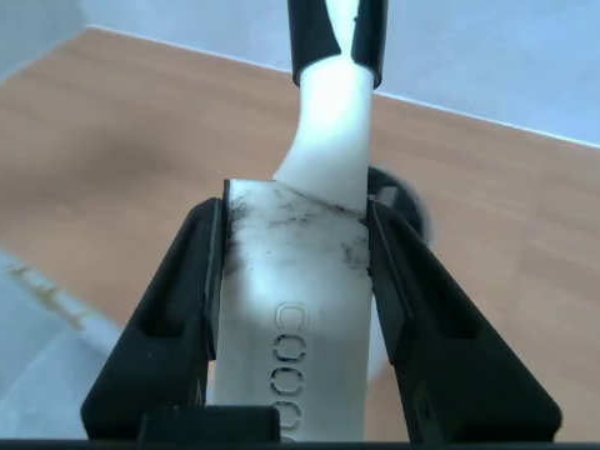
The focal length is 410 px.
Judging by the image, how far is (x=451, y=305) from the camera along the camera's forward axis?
0.096m

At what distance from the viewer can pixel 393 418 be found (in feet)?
1.339

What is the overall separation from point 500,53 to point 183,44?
26.63 inches

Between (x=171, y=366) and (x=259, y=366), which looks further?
(x=259, y=366)

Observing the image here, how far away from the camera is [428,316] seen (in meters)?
0.091

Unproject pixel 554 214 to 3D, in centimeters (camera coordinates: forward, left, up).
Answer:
(61.3, -36.0, 1.5)

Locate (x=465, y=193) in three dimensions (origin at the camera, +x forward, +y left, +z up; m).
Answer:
(0.640, -0.248, 0.048)

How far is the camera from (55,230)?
0.627 metres

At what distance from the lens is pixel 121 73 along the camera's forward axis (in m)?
0.901

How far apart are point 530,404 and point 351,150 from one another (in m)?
0.085

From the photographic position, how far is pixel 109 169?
72.7 cm

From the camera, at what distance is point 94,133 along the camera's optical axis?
0.800m

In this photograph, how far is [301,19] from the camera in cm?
13.7

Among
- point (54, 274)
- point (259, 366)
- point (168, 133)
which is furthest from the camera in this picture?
point (168, 133)

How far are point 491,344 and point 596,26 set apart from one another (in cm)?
64.3

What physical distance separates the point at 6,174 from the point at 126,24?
19.53 inches

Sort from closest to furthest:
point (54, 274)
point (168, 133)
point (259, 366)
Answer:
point (259, 366) < point (54, 274) < point (168, 133)

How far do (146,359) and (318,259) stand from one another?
0.062m

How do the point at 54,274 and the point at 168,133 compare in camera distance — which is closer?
the point at 54,274

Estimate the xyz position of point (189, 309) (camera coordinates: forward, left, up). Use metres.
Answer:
(0.089, 0.025, -0.019)

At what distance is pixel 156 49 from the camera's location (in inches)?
37.03

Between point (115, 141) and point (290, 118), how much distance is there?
0.348m

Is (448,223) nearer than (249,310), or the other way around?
(249,310)
